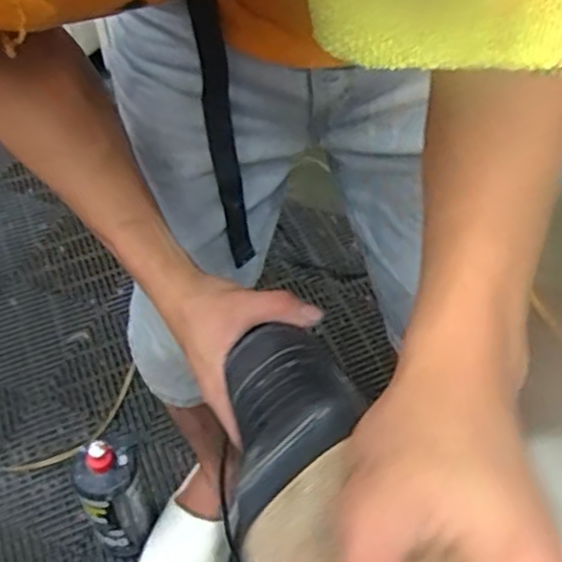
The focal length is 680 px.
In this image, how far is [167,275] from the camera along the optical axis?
0.496m

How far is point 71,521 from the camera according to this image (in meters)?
1.079

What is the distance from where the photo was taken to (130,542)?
39.87 inches

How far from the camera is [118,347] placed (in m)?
1.289

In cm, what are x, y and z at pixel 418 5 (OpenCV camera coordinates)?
(3.9, -7.8, 18.9)

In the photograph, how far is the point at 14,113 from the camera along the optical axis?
468mm

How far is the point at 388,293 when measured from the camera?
0.727 m

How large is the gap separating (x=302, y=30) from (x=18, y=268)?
1.041m

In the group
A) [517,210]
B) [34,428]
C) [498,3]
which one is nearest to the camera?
[498,3]

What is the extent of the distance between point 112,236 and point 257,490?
0.263m

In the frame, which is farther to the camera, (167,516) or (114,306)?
(114,306)

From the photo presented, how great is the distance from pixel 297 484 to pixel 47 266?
1.223 m

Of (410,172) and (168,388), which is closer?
(410,172)

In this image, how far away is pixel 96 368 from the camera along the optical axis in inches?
49.55

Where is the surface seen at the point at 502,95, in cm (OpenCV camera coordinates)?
(9.3, -7.8, 28.0)

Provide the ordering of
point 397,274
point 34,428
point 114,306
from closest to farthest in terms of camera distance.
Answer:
point 397,274 < point 34,428 < point 114,306

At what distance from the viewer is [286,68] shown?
53.5 cm

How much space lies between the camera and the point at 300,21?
52.0 cm

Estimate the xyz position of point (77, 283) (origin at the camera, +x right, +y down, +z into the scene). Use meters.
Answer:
(-0.398, 0.004, 1.369)

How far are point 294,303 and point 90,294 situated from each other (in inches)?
38.37

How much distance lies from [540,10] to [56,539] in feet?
3.496

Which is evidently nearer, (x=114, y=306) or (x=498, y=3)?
(x=498, y=3)

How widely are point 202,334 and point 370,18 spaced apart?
1.045ft
